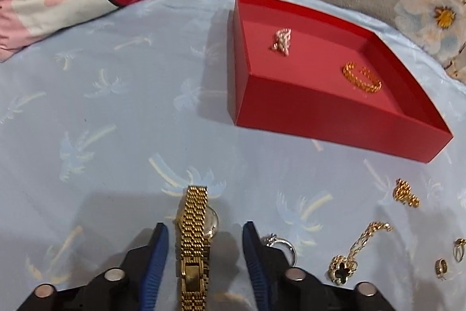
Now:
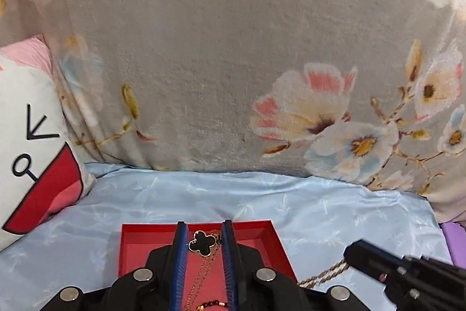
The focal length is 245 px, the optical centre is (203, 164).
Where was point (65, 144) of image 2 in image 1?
out of view
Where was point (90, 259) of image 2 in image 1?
[194, 21]
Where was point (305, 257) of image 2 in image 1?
hidden
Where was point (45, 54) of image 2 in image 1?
out of view
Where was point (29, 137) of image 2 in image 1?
out of view
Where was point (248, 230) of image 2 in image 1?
[354, 36]
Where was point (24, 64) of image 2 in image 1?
out of view
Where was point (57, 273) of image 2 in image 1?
[153, 27]
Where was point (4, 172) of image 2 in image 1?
out of view
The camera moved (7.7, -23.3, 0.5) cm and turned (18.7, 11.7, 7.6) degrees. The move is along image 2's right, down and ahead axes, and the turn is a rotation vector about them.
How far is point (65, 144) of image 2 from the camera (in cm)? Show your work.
In image 1: out of view, so can't triangulate
Depth by eye ≈ 38.9 cm
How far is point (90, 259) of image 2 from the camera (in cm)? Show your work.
In image 1: (194, 21)
Lens distortion: too large to triangulate
Depth by eye ≈ 33.0 cm
